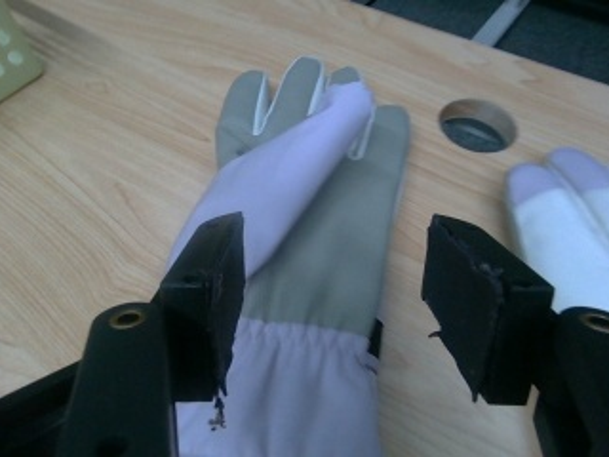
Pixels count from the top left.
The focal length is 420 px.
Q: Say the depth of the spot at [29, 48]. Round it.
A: 28 cm
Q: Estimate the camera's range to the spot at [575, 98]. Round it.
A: 29 cm
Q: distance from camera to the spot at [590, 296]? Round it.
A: 17 cm
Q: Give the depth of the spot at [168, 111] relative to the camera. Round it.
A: 28 cm
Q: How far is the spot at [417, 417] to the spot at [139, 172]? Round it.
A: 20 cm
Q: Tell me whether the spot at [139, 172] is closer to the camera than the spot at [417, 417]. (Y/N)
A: N
